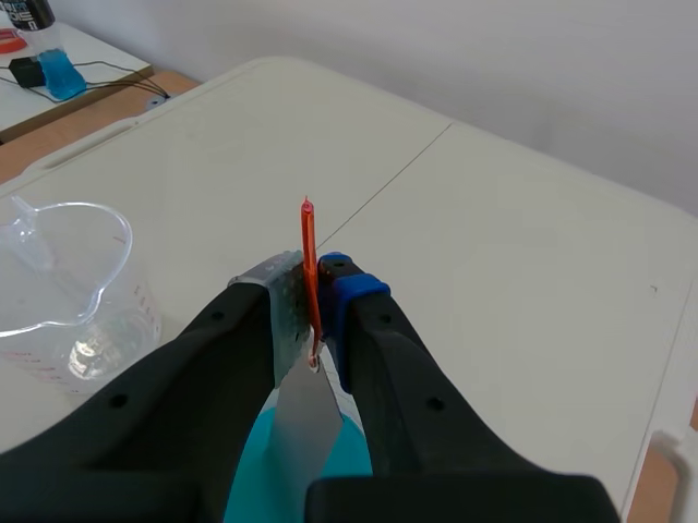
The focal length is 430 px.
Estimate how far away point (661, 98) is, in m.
0.46
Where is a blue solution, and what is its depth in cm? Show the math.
Pixel: (67, 84)
Opposite edges: (46, 79), (74, 68)
Size in the image = √((74 - 46)² + (79 - 68)²) = 30 px
Actual size ≈ 5.7 cm
Distance from the camera = focal length × actual size / size in the image = 430 × 5.7 / 30 = 81.7 cm
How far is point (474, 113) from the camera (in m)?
0.60
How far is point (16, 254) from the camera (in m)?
0.24
